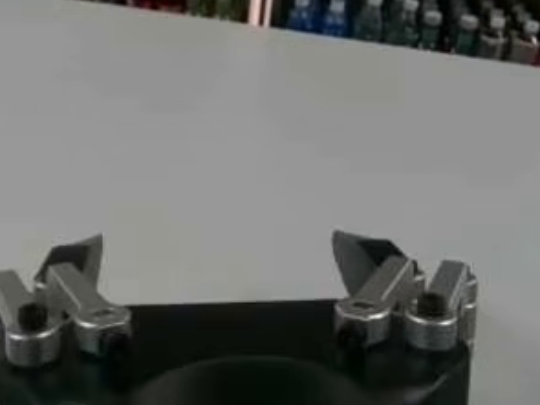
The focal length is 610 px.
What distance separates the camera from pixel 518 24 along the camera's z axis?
141.1 cm

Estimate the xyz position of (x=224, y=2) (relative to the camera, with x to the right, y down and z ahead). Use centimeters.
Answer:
(-10.9, -47.0, 139.0)

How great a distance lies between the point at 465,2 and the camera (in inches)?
59.07

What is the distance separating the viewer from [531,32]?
1.394m

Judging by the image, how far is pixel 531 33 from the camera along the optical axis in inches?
54.83

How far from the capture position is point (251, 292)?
0.325 metres

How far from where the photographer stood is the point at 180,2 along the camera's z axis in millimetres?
1413

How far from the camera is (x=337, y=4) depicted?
4.617 ft

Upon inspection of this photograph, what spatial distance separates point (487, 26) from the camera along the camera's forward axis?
1.401 meters

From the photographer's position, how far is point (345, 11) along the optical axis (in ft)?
4.601
